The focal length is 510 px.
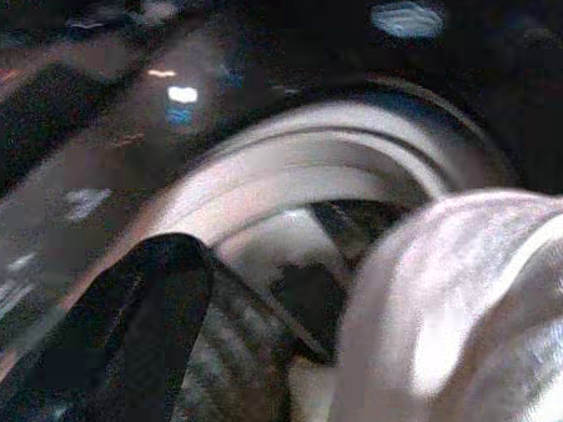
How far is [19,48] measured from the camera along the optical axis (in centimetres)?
32.0

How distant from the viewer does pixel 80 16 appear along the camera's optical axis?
1.081 feet

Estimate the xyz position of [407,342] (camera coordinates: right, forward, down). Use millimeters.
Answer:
(26, 102, 27)

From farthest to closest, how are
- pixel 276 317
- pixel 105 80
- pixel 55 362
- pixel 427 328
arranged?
pixel 276 317 → pixel 105 80 → pixel 427 328 → pixel 55 362

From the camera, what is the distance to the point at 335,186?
0.495m

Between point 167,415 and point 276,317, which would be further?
point 276,317

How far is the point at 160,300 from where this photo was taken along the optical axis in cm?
8.1

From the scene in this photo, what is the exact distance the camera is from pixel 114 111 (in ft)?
1.116

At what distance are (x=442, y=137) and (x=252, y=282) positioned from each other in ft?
1.195

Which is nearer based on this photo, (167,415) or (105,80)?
(167,415)

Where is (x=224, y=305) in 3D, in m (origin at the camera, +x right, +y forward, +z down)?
(-0.073, 0.667, 0.122)

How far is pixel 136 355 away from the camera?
0.072 meters

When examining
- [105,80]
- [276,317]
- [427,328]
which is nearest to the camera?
[427,328]

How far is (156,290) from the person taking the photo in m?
0.079

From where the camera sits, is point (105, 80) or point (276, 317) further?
point (276, 317)

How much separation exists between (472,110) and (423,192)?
0.451 ft

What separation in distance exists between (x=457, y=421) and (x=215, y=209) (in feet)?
1.462

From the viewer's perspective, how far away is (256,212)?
0.521 metres

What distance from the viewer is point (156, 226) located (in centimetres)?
40.8

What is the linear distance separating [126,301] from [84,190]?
28.5 cm

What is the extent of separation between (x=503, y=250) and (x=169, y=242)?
62 millimetres

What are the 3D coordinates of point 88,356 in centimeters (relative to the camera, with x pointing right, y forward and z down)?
(-2.4, 6.6, 1.8)

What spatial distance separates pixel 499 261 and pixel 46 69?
312 mm
